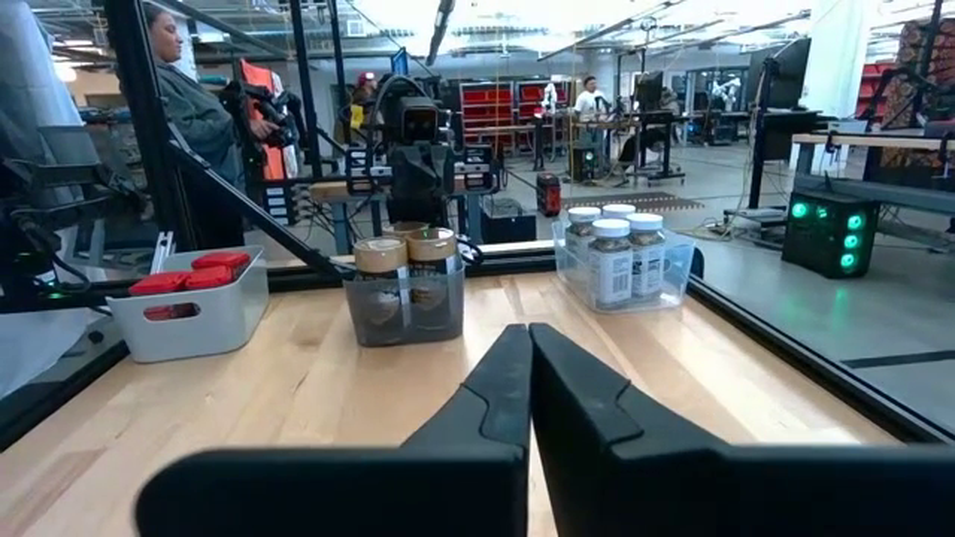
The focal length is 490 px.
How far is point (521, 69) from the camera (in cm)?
471.8
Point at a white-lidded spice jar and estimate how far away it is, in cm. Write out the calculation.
Location: (612, 251)
Edge pixels: (610, 220), (610, 308)
Size in the image = 308 − 220 = 88 px
Real size ≈ 10.9 cm
Depth = focal length × real size ÷ size in the image = 490 × 10.9 ÷ 88 = 60.7 cm
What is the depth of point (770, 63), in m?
3.537
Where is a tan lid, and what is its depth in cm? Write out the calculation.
Location: (379, 252)
Edge pixels: (354, 255), (406, 255)
Size in the image = 406 − 354 = 52 px
Real size ≈ 5.6 cm
Depth = focal length × real size ÷ size in the image = 490 × 5.6 ÷ 52 = 52.8 cm
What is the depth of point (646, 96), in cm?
479.5
